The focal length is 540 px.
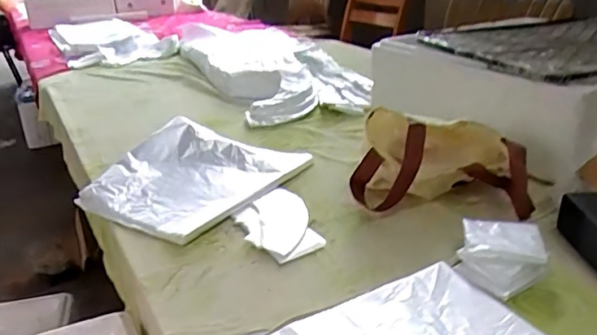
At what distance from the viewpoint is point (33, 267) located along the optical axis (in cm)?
172.1

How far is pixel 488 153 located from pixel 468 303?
286mm

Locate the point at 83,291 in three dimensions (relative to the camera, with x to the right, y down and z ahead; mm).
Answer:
(-655, 378, 1644)

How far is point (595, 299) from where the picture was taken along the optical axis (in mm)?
572

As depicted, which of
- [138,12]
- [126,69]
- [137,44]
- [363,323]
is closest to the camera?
[363,323]

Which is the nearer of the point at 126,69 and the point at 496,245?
the point at 496,245

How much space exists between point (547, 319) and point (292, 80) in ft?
2.845

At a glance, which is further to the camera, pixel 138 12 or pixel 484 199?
pixel 138 12

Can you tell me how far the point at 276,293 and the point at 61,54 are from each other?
1481 mm

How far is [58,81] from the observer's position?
59.54 inches

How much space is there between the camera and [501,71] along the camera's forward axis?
83.4 cm

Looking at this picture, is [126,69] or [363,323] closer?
[363,323]

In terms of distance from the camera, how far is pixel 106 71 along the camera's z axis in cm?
159.1

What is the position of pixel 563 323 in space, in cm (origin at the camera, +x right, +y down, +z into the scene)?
(26.5, 15.6, 54.0)

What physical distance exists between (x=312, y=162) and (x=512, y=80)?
34.4 centimetres

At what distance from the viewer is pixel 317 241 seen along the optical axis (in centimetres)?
69.6

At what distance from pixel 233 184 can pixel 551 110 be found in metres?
0.478

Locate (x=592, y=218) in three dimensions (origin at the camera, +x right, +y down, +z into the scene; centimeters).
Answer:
(33.7, 5.8, 61.8)

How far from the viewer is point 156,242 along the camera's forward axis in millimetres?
714

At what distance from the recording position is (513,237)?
2.039ft

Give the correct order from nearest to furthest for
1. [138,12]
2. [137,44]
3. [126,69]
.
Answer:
[126,69], [137,44], [138,12]

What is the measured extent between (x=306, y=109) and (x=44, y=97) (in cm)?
76.6

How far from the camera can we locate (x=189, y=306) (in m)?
0.601
